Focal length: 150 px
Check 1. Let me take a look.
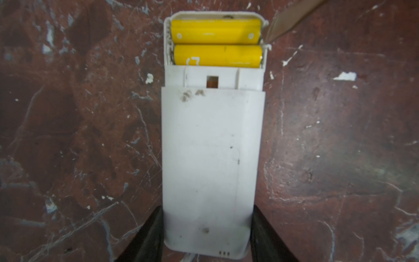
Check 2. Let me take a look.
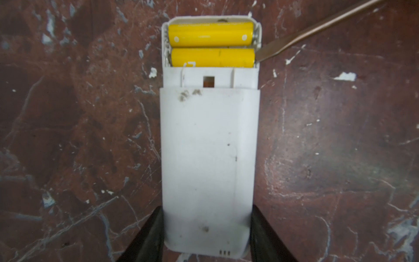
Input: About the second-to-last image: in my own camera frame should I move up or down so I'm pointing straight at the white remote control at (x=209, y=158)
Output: up
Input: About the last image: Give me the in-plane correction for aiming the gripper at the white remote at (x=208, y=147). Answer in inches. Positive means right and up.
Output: 0.0, 1.8
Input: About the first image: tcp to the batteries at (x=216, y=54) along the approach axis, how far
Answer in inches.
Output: 0.7
